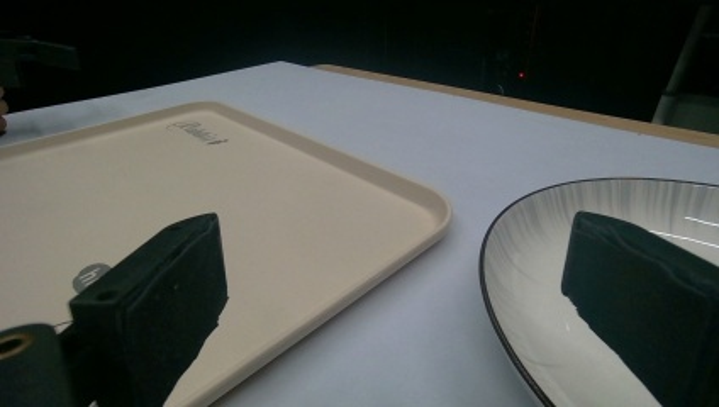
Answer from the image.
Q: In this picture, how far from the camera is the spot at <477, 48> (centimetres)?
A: Measured from the camera, the spot at <477, 48> is 158.3cm away.
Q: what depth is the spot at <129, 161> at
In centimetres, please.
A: The estimated depth of the spot at <129, 161> from the camera is 33.1cm.
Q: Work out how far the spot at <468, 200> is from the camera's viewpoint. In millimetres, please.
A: The depth of the spot at <468, 200> is 251mm.
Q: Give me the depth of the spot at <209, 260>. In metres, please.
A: The spot at <209, 260> appears at a camera distance of 0.078m.
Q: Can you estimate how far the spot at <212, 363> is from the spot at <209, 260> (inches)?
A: A straight line from the spot at <209, 260> to the spot at <212, 363> would be 3.7in long.
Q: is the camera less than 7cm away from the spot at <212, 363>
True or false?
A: False.
